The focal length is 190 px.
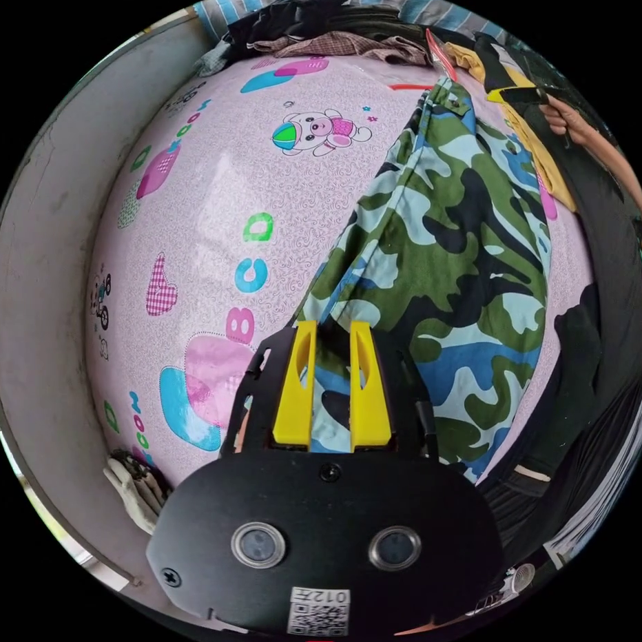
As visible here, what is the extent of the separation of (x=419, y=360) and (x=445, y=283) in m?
0.09

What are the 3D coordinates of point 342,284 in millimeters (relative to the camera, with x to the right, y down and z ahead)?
(22, -38, 197)

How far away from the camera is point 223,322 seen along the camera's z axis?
24.3 cm

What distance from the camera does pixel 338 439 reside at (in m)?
0.20

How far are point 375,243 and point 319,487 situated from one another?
0.21 metres

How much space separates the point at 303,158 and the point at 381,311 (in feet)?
0.80

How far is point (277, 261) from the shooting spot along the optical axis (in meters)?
0.23

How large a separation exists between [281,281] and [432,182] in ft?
0.77

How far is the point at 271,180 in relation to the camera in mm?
232

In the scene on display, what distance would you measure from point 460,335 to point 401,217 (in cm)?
15.2

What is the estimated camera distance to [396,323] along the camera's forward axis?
201 mm

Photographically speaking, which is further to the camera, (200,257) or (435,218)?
(200,257)

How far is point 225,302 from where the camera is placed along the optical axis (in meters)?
0.24

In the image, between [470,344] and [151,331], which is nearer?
[470,344]

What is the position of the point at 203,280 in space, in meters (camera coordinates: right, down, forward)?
(-0.169, -0.060, 0.248)

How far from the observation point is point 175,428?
0.873ft

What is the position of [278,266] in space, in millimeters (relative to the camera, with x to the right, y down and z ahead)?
(-52, -67, 231)

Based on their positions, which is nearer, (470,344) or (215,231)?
(470,344)

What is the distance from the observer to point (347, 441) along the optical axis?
0.643 ft

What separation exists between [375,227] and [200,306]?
252 millimetres

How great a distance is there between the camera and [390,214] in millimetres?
193
